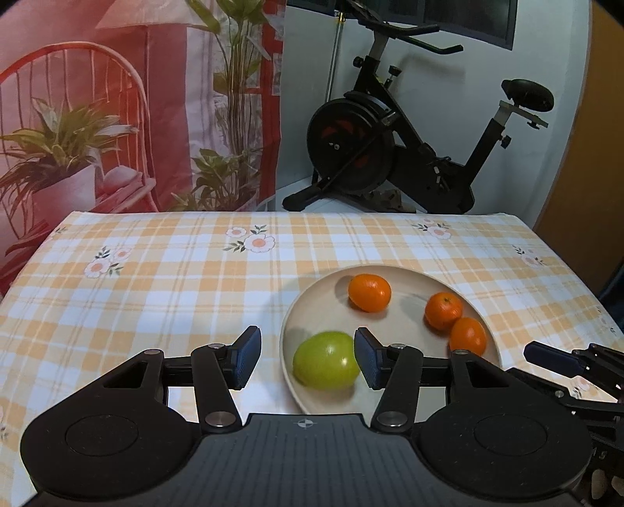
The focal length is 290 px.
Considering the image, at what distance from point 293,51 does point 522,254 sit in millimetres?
1318

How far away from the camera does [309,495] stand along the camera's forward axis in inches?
1.52

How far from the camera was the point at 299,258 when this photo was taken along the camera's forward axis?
33.9 cm

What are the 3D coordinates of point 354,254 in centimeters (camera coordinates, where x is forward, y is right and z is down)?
(35.2, 5.9, -1.1)

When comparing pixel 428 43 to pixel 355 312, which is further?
pixel 428 43

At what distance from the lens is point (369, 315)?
0.271 meters

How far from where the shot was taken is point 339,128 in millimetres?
1230

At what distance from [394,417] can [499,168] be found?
141.5 centimetres

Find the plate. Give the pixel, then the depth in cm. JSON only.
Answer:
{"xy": [312, 308], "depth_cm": 25.9}

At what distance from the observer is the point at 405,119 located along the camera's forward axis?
1.038 m

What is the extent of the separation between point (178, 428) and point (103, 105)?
0.576m

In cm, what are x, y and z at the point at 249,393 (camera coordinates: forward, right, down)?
(20.8, -4.4, 10.0)

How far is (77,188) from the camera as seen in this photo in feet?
1.323

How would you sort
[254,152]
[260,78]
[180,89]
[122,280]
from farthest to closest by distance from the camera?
1. [254,152]
2. [260,78]
3. [180,89]
4. [122,280]

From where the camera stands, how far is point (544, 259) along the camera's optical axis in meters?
0.383

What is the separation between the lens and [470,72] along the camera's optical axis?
94.0 centimetres

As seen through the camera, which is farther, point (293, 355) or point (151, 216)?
point (151, 216)

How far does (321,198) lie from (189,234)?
1.175 metres
